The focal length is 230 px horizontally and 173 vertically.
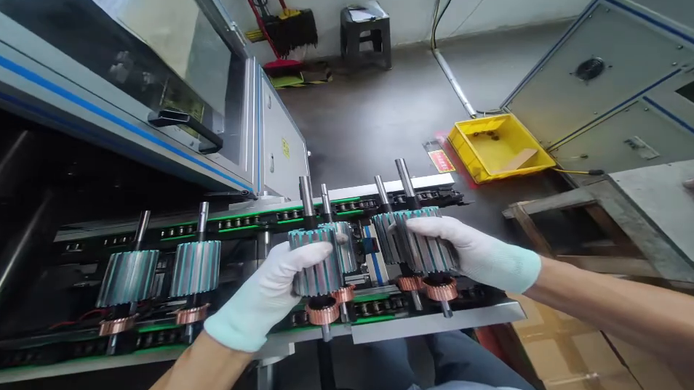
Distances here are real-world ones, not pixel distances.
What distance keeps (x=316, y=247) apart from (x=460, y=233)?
0.141m

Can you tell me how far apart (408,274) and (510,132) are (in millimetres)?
1439

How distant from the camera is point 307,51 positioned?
1674 millimetres

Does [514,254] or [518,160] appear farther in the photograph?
[518,160]

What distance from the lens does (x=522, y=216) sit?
108.7 centimetres

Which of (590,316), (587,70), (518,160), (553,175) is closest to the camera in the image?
(590,316)

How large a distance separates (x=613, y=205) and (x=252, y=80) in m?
1.216

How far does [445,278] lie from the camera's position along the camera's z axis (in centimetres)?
26.7

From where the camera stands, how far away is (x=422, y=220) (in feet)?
0.755

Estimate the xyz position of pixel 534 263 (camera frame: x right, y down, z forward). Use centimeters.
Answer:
(17.8, 8.5, 22.5)

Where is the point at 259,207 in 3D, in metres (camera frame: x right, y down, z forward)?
(-0.164, 0.029, 0.435)

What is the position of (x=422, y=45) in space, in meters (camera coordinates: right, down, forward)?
(0.620, -1.632, 1.686)

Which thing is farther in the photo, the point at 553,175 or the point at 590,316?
the point at 553,175

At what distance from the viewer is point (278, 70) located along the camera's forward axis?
1.650 meters

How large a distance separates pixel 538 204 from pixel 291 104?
187.4 centimetres

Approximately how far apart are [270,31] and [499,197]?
2021 millimetres

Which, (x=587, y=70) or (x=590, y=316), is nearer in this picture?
(x=590, y=316)

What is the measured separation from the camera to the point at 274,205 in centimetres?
44.7

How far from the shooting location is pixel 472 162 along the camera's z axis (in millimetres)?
1280

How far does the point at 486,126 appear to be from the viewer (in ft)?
4.361

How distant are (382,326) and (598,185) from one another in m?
0.889

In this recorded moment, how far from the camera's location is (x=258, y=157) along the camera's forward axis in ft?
1.933

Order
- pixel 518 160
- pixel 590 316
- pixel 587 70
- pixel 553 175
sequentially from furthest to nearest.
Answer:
pixel 553 175
pixel 518 160
pixel 587 70
pixel 590 316
